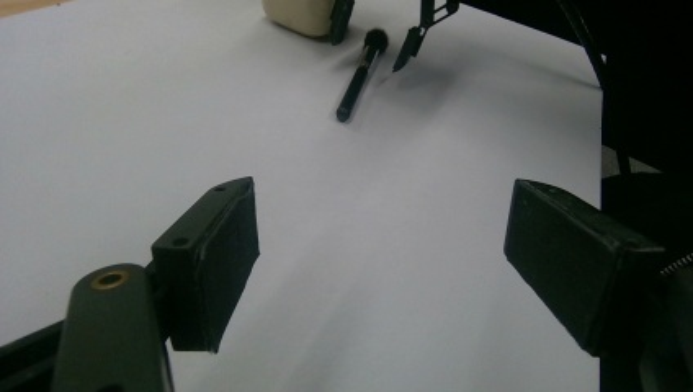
**Question:** Out of the point at [281, 89] and the brass-ringed pivot screw at [108, 280], which is closer in?
**Answer:** The brass-ringed pivot screw at [108, 280]

**Question:** From the camera, how far is the point at [143, 227], in cm?
**Answer:** 19.1 centimetres

**Question:** Which object lies further away from the lens, the point at [174, 271] or the point at [147, 154]?
**Answer:** The point at [147, 154]

**Question:** Of the point at [554, 74] and the point at [548, 208], which one is farther from the camera?
**Answer:** The point at [554, 74]

**Question:** What's the straight distance from the point at [554, 74] over to the brass-ringed pivot screw at [108, 280], in cm?
**Answer:** 47.5 centimetres

**Question:** Tell me the distance from the viewpoint to the point at [494, 180]. Measure in cm.
**Answer:** 27.0 centimetres

**Question:** Give me the direct distance from the point at [281, 89] to the point at [494, 180]. Measure in cm.
**Answer:** 18.7 centimetres

**Question:** Give an estimate of the distance between the point at [548, 208] and the point at [174, 271]. Measure in cm.
**Answer:** 8.4 centimetres

